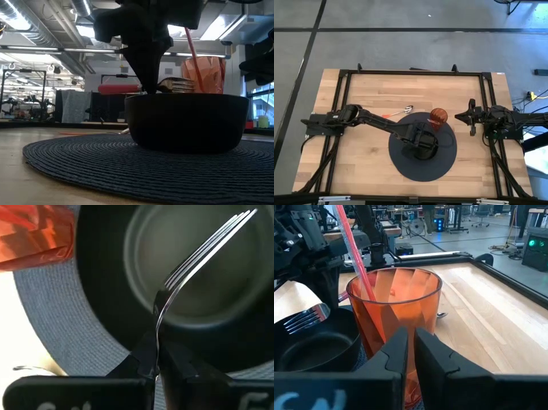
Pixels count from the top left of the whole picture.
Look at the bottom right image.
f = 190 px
How far is the orange cup @ <394, 307> to the point at <454, 282>? Tell me briefly.
Close to 516 mm.
Along the viewing direction, how far away is the orange cup @ <394, 307>? Tell me briefly.
Somewhere near 137 mm.
How much distance separates the camera from the point at <449, 331>? Tell me briefly.
Roughly 386 mm from the viewpoint.
Tell me the distance from the camera to the point at <454, 282>. Tell me briefly.
Looks like 623 mm.
Compared to the point at <510, 356>, how much farther from the lens is the point at <287, 302>? Tell me briefly.
The point at <287, 302> is farther by 190 mm.
What is the distance between the camera and the point at <383, 360>? Tell me briefly.
Its depth is about 64 mm.
